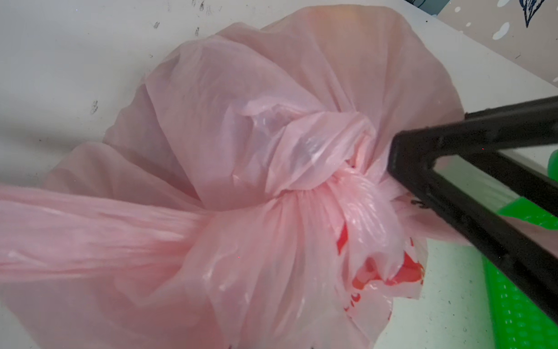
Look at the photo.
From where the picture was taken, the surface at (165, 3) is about 0.309 m away.
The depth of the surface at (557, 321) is 0.090 m.
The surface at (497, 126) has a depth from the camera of 0.098 m.
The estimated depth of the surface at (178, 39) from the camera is 0.298 m.
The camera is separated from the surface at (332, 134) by 0.107 m.
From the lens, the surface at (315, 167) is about 0.105 m away.
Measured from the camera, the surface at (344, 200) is 0.109 m away.
